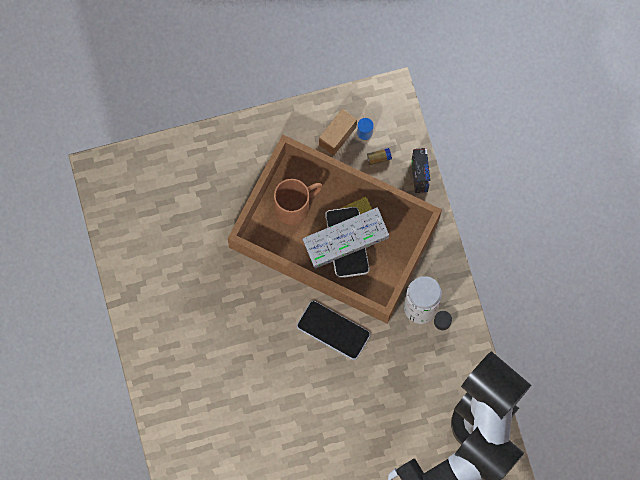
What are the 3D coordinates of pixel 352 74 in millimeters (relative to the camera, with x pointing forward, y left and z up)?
(5000, -86, 440)

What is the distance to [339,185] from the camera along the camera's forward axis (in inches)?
161.42

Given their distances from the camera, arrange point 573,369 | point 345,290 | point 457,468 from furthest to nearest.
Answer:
point 573,369
point 345,290
point 457,468

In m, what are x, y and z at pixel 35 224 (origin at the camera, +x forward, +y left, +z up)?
(4.881, 0.738, 0.040)

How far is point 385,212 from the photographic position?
4084 mm

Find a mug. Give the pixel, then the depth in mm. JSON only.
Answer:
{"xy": [293, 200], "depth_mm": 4086}

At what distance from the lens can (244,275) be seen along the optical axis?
4047 mm

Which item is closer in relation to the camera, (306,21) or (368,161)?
(368,161)

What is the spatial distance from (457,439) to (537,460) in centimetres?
84.1

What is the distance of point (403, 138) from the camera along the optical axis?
13.562 ft

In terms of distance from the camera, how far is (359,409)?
3.969 meters

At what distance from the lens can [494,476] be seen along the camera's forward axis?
350.4 cm

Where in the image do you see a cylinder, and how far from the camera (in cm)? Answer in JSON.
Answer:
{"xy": [365, 128], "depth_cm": 408.6}

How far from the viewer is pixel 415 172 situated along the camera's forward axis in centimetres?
403.7

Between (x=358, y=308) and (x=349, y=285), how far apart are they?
5.7cm

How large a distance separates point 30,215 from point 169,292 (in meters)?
0.971

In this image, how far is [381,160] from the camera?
4.100m

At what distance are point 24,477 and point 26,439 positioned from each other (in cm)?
9.6

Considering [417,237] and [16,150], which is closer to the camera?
[417,237]
